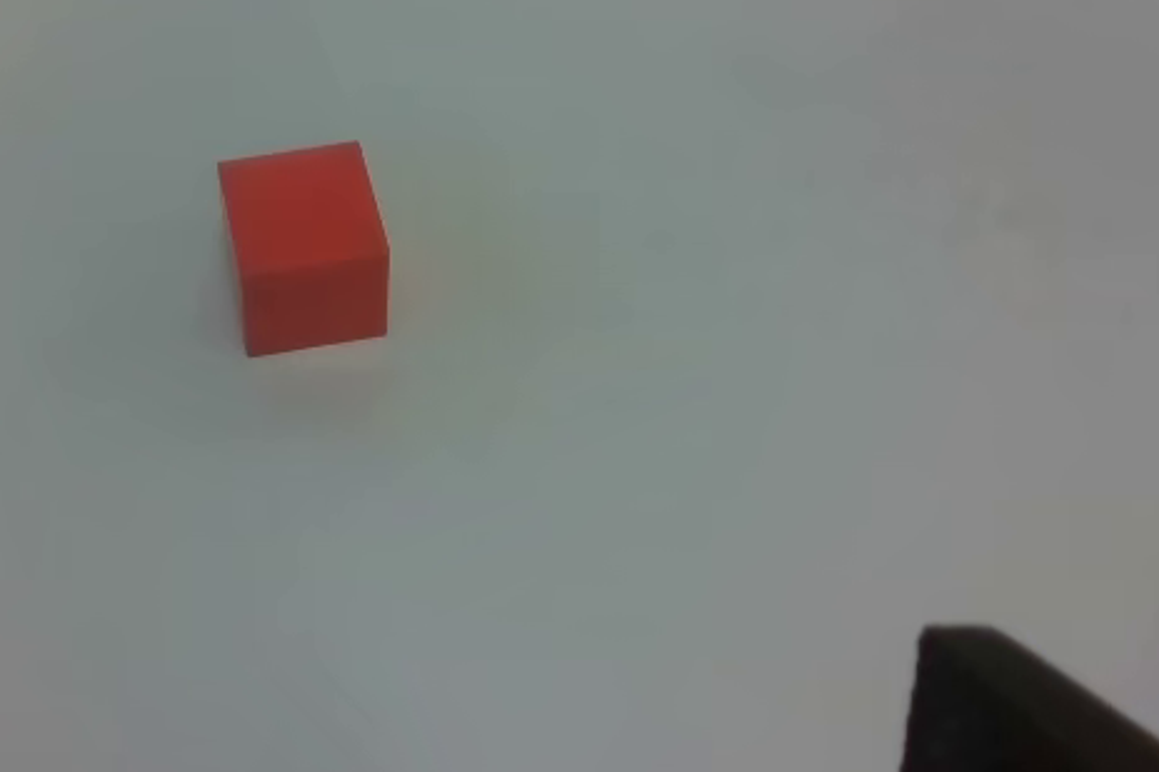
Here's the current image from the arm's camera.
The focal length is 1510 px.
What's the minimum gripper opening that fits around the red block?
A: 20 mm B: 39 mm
B
